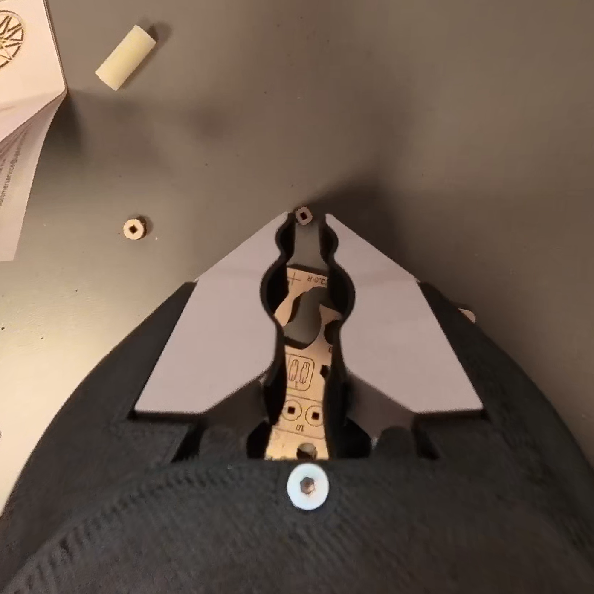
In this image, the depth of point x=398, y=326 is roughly 83 millimetres.
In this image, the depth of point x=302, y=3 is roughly 135 millimetres.
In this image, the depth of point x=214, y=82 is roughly 142 millimetres.
